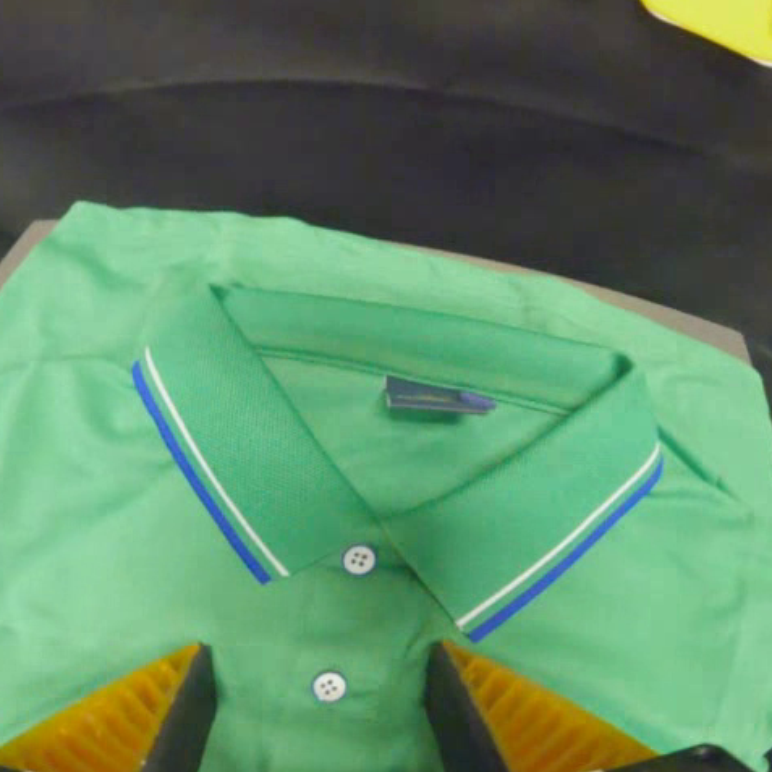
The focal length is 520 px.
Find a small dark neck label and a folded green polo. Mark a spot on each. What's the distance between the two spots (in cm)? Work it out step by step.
Small dark neck label: at (437, 398), depth ≈ 14.7 cm
Folded green polo: at (54, 515), depth ≈ 13.6 cm
Gap across the image ≈ 11.7 cm
Depth gap = 14.7 - 13.6 = 1.1 cm
Total distance = √(gap across the image² + depth gap²) = √(11.7² + 1.1²) = 11.8 cm
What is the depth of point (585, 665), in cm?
12.1
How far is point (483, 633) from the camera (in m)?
0.124
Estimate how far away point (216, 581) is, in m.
0.129
